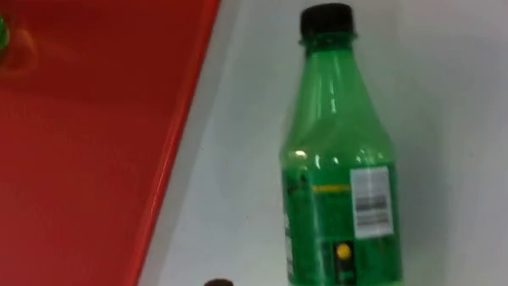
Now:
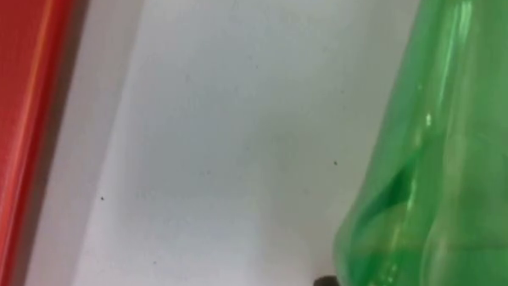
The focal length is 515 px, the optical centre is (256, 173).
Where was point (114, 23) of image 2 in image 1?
[215, 75]
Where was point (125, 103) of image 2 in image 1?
[218, 106]
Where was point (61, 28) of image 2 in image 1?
[197, 77]
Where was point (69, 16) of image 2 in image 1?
[199, 73]
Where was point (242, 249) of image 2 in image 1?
[264, 165]
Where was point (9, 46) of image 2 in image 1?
[176, 84]
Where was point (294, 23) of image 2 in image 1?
[284, 74]
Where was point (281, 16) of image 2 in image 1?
[279, 72]
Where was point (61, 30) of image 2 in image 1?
[196, 78]
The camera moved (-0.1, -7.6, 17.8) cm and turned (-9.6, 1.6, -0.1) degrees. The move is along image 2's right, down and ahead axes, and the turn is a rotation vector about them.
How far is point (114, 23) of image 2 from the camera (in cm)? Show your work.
Match in image 1: (215, 75)
Lens distortion: small
With the camera's turn undone = (215, 75) rotated by (9.6, -1.6, 0.1) degrees = (198, -19)
Shift in x = 198 − 114 = 84 px
Pixels from centre = 198 − 256 = -58 px
Depth = (focal length × move right − pixels from centre × move ahead) / shift = (515 × (-0.1) − (-58) × 17.8) / 84 = (-51.5 − (-1032.4)) / 84 = 980.9 / 84 = 11.7 cm
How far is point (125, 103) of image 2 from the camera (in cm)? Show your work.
Match in image 1: (218, 106)
Lens distortion: small
With the camera's turn undone = (218, 106) rotated by (9.6, -1.6, 0.1) degrees = (202, 15)
Shift in y = 15 − 103 = -88 px
Pixels from centre = 15 − 173 = -158 px
Depth = (focal length × move down − pixels from centre × move ahead) / shift = (515 × (-7.6) − (-158) × 17.8) / (-88) = (-3914 − (-2812.4)) / (-88) = -1101.6 / (-88) = 12.5 cm
